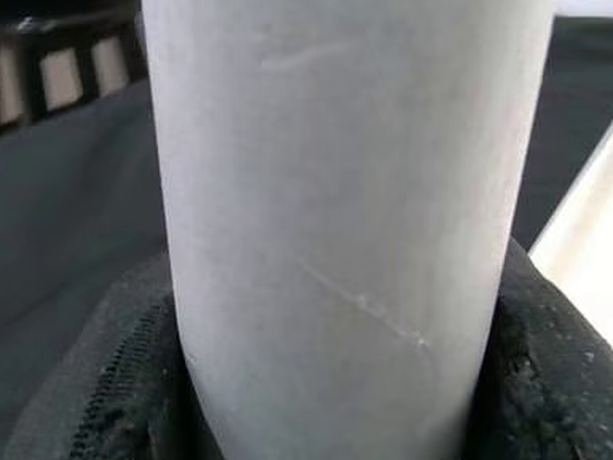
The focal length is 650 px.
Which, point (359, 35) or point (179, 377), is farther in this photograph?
point (179, 377)

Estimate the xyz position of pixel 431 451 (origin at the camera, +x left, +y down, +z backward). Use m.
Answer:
(-0.013, 0.023, -0.070)

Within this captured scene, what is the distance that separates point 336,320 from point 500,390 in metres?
0.023

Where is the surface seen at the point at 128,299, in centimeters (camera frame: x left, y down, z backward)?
(2.1, 0.8, -7.4)

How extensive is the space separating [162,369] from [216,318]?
1.0cm

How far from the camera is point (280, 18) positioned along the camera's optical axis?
0.048 metres

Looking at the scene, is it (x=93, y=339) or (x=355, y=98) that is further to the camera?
(x=93, y=339)

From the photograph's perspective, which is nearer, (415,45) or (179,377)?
(415,45)

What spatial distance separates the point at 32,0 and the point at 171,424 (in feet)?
2.855

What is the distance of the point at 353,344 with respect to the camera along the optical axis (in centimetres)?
5.8

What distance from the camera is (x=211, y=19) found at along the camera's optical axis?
0.050 m

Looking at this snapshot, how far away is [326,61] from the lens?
0.049 m

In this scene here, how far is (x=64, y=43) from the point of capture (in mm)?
845

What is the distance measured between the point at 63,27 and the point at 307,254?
34.85 inches

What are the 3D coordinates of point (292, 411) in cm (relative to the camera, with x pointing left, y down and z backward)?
(0.1, 1.7, -6.2)

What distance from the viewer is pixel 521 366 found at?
0.216 feet

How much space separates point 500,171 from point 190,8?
0.097ft

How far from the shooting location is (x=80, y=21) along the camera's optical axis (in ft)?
2.705

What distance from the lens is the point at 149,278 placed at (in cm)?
7.7

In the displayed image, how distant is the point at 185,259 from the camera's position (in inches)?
2.39
